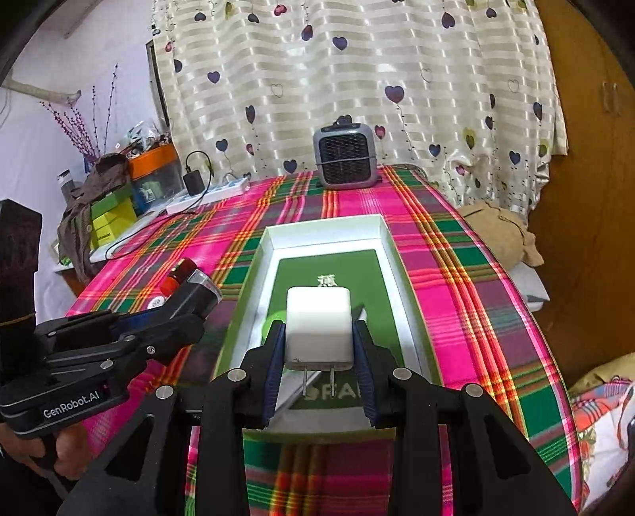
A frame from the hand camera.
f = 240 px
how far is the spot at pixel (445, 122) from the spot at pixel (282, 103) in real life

529 millimeters

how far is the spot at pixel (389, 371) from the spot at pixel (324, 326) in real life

41 millimeters

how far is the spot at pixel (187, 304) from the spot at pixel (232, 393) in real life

89 millimeters

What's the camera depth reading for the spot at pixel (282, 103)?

635 millimeters

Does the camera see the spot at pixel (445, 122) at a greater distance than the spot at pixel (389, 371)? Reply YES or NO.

YES

